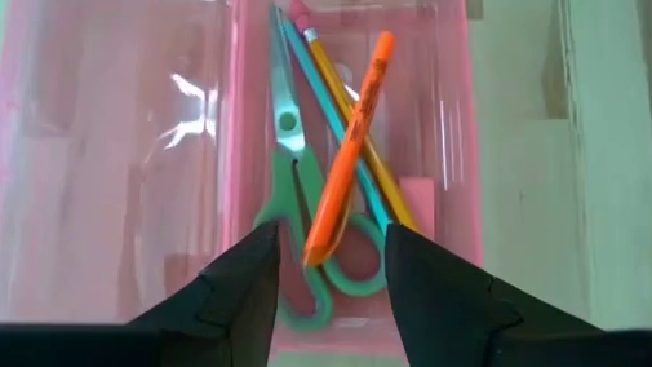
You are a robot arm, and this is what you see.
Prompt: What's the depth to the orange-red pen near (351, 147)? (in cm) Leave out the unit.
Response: 22.8

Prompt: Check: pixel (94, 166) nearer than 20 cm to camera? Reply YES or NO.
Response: NO

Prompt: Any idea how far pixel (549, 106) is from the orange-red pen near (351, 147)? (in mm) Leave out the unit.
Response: 116

